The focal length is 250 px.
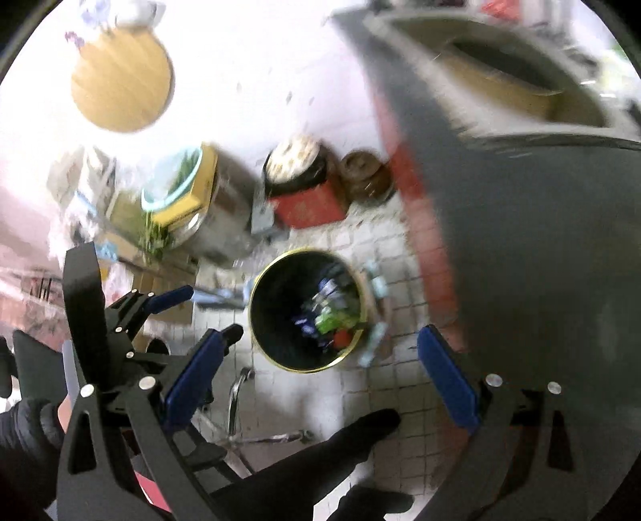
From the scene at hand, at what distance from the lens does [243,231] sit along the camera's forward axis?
1042 millimetres

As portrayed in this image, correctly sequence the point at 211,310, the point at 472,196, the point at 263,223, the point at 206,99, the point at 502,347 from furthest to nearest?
the point at 211,310
the point at 263,223
the point at 206,99
the point at 472,196
the point at 502,347

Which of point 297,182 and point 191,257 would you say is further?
point 191,257

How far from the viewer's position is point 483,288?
13.3 centimetres

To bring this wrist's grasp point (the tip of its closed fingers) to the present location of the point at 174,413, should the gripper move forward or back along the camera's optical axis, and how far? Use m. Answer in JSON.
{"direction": "back", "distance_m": 0.070}

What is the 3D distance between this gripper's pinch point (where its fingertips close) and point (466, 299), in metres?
0.091

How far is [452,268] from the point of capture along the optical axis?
0.145 m

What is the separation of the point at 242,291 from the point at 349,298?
70.0 centimetres

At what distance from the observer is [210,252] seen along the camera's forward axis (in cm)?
101.1

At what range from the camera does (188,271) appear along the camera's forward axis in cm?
121.5

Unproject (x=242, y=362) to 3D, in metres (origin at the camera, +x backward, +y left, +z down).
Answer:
(-0.998, 0.359, 0.446)

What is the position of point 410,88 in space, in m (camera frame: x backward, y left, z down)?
(-0.210, -0.098, -0.194)

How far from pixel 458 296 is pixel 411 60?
302 millimetres

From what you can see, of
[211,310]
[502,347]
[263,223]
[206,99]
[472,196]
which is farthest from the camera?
[211,310]

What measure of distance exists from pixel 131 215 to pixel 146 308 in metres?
0.961

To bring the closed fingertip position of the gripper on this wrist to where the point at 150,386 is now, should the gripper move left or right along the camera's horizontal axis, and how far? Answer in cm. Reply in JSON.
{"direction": "left", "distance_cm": 6.1}

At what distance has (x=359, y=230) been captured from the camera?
1020 mm

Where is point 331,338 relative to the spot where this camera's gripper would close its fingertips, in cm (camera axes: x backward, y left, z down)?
(-49.3, -2.2, 16.2)

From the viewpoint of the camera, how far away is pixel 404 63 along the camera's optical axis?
0.229 meters

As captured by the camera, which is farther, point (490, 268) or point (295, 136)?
point (295, 136)

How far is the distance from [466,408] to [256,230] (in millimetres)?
1034

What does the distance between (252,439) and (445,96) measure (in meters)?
1.146

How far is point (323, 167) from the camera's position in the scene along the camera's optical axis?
830mm

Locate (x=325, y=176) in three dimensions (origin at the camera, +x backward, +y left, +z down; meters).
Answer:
(-0.841, -0.012, -0.311)

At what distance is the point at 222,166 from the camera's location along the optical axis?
94.6 centimetres

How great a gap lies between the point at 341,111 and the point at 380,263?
61.5cm

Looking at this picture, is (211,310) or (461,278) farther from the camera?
(211,310)
